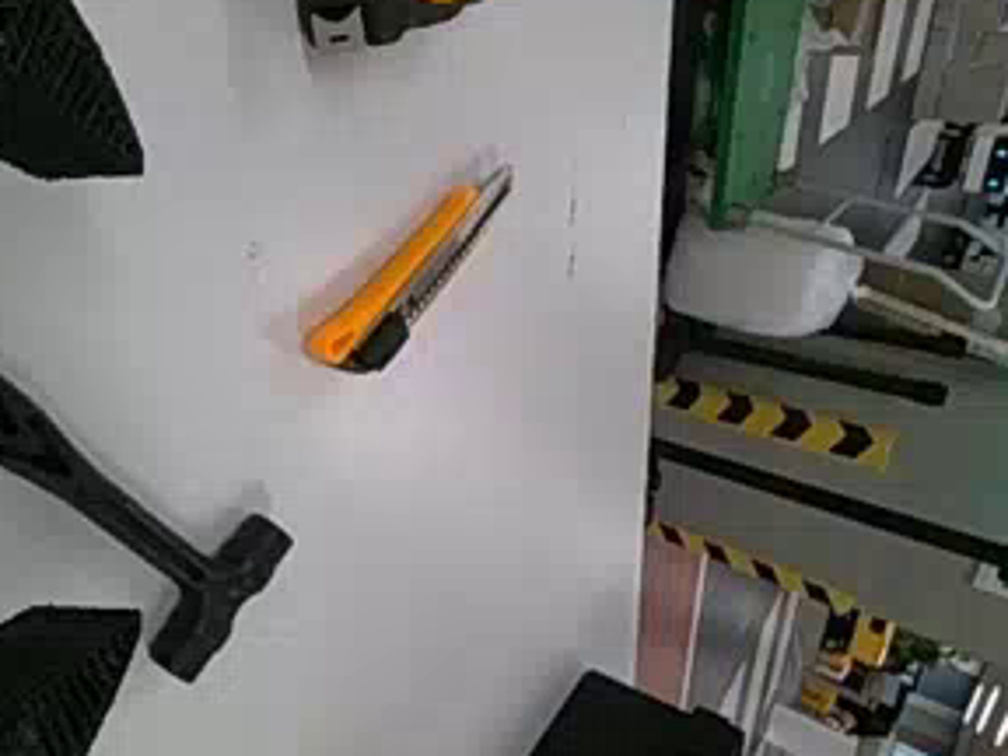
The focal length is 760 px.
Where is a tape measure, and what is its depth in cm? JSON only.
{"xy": [358, 8], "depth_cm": 26.2}
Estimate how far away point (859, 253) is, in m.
2.236
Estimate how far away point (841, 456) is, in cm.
248.5
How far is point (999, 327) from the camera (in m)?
2.677
